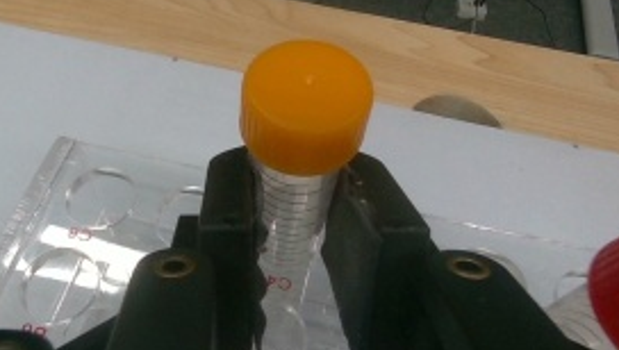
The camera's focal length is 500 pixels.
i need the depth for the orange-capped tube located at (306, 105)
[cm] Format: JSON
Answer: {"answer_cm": 6.3}
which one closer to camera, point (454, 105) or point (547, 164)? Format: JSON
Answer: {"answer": "point (547, 164)"}
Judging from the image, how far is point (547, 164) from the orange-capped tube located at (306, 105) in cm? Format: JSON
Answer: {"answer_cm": 20.9}
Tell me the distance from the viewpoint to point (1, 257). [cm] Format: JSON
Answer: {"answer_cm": 10.6}
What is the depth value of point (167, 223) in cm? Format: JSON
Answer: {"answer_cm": 11.9}
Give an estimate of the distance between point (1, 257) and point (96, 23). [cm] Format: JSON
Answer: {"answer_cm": 22.7}
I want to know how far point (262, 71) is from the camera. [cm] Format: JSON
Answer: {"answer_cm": 6.5}
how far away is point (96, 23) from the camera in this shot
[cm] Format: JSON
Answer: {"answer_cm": 29.2}
